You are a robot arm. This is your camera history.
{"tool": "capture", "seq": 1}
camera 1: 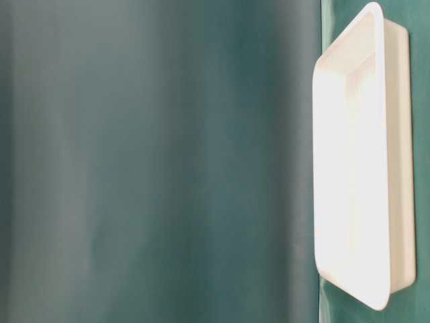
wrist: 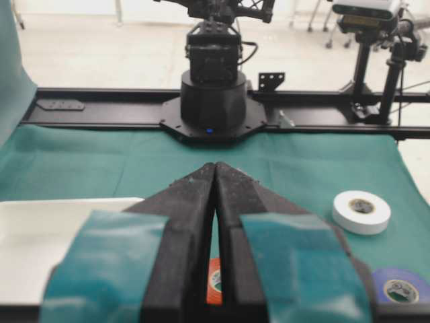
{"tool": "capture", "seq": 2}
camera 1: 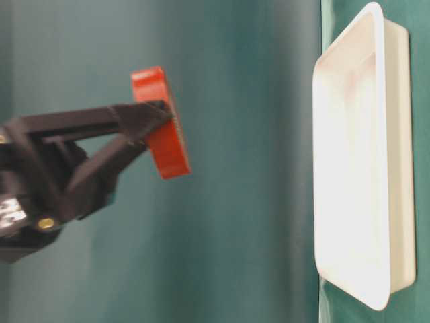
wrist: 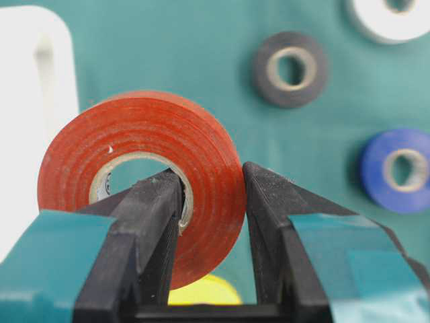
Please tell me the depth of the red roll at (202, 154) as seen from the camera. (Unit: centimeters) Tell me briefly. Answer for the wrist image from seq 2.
Roughly 14.7 centimetres from the viewpoint.

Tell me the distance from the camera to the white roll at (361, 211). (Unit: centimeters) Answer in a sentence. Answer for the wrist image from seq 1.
It's about 60.6 centimetres away.

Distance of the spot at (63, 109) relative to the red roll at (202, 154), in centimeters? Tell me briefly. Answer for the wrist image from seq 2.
Close to 23.4 centimetres.

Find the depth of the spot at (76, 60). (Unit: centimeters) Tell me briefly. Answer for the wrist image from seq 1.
Somewhere near 363.9 centimetres.

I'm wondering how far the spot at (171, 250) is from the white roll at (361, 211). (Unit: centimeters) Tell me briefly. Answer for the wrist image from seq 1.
Approximately 56.6 centimetres.

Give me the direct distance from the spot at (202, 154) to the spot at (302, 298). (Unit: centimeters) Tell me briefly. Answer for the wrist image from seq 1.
Looks like 67.2 centimetres.

